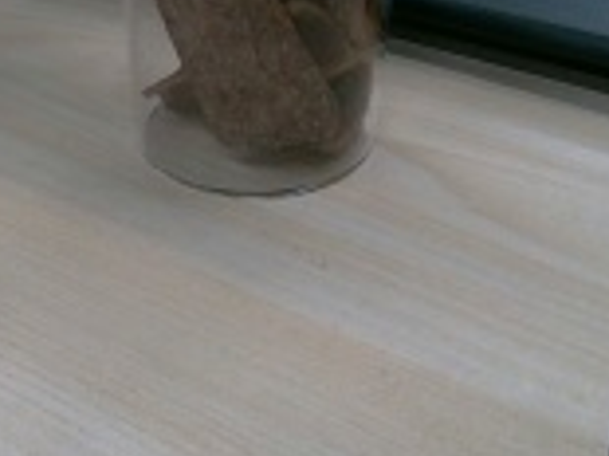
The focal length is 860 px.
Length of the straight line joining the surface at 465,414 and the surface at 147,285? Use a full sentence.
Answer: The surface at 147,285 lies at a distance from the surface at 465,414 of about 7.0 centimeters.
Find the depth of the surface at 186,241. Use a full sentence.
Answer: The distance from the camera to the surface at 186,241 is 19.7 centimeters.
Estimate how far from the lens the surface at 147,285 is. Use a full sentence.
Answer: Looking through the camera, the surface at 147,285 is about 18.4 centimeters away.
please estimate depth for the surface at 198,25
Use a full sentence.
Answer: Relative to the camera, the surface at 198,25 sits at a depth of 18.8 centimeters.
